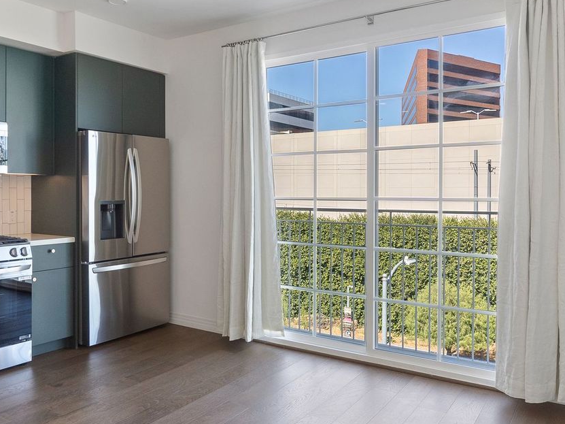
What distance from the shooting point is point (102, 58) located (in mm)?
4429

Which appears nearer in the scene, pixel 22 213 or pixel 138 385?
pixel 138 385

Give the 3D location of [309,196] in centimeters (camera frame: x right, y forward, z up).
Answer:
(21, 430, 12)

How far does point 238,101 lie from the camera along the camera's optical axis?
4.36 m

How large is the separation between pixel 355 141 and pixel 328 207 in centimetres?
55

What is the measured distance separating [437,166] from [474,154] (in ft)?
0.82

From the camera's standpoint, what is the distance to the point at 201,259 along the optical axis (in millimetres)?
4776

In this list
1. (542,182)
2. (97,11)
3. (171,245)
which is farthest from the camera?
(171,245)

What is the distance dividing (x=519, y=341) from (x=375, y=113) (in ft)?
5.99

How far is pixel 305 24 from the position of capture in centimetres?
419

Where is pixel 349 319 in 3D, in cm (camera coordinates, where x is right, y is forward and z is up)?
(53, 416, -85)

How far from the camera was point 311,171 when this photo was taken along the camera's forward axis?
14.1 ft

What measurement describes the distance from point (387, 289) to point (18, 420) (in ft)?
8.36

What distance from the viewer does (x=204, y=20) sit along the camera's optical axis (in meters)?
4.45

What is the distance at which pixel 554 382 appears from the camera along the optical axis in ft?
9.98

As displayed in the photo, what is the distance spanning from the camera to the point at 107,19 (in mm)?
4397

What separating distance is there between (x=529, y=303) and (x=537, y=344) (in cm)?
23

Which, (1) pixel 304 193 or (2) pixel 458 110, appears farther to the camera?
(1) pixel 304 193

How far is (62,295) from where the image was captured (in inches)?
163

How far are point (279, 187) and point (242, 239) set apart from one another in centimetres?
54

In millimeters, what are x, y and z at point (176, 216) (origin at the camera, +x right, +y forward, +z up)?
(-1003, 4944, -48)

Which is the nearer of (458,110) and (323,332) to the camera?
(458,110)

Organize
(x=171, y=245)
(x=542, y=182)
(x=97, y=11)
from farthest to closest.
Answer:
(x=171, y=245) → (x=97, y=11) → (x=542, y=182)
